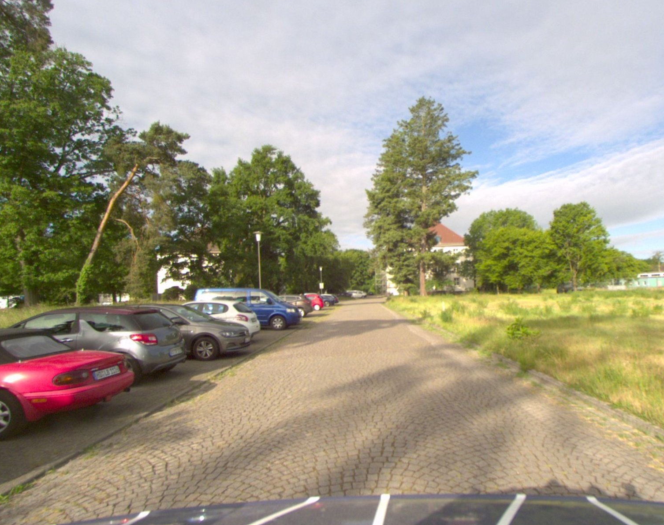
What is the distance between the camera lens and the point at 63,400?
5.13 meters

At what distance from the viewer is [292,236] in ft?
223

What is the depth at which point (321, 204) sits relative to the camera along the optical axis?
72580mm

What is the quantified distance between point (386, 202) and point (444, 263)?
1226 centimetres

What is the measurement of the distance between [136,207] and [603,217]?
52.9m

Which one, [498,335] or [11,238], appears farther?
[11,238]

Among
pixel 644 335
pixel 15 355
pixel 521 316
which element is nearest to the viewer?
pixel 15 355

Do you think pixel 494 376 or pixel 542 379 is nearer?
pixel 542 379

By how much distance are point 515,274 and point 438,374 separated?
59848 millimetres

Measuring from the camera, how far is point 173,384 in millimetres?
8592

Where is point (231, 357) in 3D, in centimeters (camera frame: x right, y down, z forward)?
(-247, 244, 1051)

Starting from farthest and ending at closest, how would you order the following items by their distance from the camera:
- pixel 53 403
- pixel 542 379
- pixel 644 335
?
pixel 644 335 → pixel 542 379 → pixel 53 403

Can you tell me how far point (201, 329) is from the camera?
10.6 metres

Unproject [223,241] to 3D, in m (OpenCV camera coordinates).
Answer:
(-15.99, -2.99, 64.88)

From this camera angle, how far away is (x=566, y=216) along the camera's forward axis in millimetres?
45295

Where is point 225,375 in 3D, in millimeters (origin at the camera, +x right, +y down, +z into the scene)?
(-2267, 2529, 9140)

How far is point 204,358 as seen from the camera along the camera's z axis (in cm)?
1035

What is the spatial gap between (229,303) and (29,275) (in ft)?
115

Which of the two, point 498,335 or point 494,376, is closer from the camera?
point 494,376

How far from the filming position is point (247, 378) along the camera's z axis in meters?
8.57

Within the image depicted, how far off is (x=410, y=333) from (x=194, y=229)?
54462mm

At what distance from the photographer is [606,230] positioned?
43597mm

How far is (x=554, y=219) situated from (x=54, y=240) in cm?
5466
